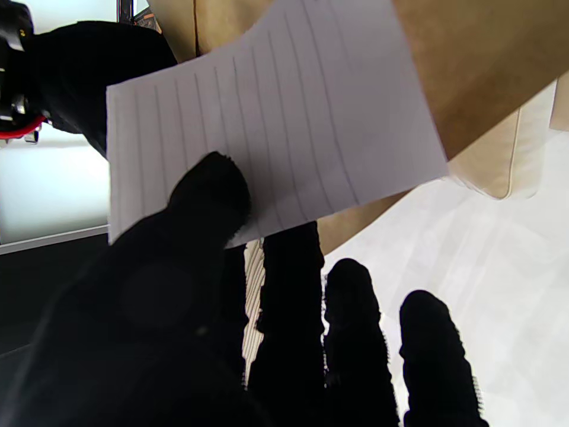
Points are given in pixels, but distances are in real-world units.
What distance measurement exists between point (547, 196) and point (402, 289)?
24.4 centimetres

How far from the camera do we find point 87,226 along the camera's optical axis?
346.1 centimetres

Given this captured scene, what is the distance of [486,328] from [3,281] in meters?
3.652

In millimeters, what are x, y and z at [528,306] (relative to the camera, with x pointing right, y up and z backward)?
(304, -115, -388)

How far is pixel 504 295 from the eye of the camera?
40.8cm

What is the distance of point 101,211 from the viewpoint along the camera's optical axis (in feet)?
11.419

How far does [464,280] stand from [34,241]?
3789 millimetres

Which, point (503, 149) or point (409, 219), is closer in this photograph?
point (503, 149)

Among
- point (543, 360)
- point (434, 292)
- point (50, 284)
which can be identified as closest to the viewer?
point (543, 360)

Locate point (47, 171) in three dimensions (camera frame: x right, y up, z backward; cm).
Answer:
(-212.8, 37.5, -296.4)

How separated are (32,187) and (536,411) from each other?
11.964 ft

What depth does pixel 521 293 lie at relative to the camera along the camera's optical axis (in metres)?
0.394

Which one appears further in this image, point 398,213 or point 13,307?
point 13,307

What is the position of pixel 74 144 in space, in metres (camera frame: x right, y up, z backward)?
(-1.917, 0.631, -3.020)

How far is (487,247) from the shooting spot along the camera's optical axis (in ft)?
1.386

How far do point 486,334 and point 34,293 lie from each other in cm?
356.6

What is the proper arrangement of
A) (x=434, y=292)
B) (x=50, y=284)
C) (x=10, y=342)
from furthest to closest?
(x=50, y=284) → (x=10, y=342) → (x=434, y=292)

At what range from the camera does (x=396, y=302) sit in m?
0.537

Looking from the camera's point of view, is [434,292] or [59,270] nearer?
[434,292]

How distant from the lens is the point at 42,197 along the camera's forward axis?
3027 mm

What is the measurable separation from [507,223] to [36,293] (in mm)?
3612

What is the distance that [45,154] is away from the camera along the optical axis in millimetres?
2892

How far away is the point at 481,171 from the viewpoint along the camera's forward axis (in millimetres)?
424
